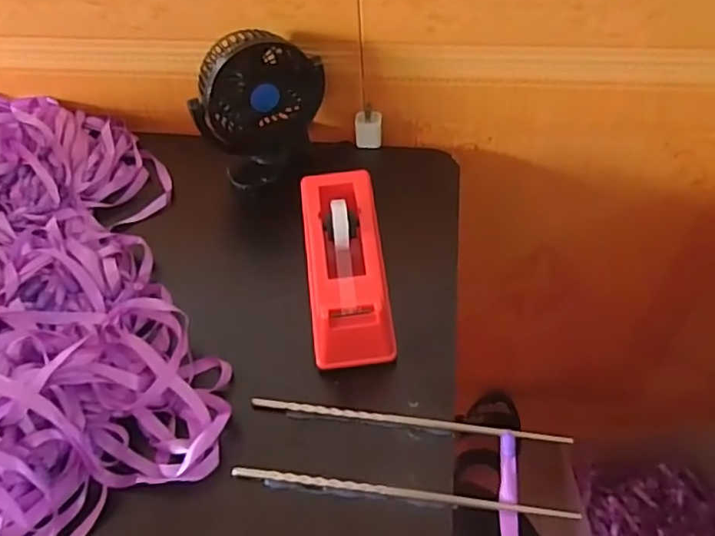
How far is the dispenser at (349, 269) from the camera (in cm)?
47.6
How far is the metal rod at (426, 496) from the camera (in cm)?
39.6
